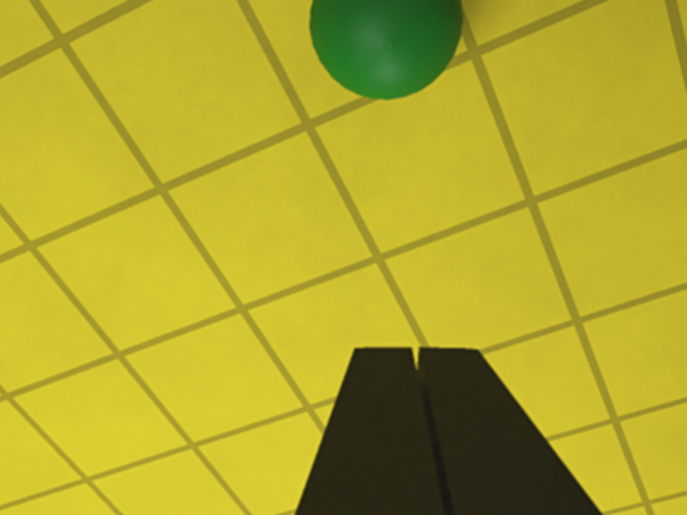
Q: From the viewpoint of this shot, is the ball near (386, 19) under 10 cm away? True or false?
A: False.
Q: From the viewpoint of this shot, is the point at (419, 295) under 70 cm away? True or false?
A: True.
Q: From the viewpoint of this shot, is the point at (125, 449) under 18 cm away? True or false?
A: False.
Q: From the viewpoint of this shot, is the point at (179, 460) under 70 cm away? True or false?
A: True.
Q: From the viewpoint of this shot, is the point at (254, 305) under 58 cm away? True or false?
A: True.
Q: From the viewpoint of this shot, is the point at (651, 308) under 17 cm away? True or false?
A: False.
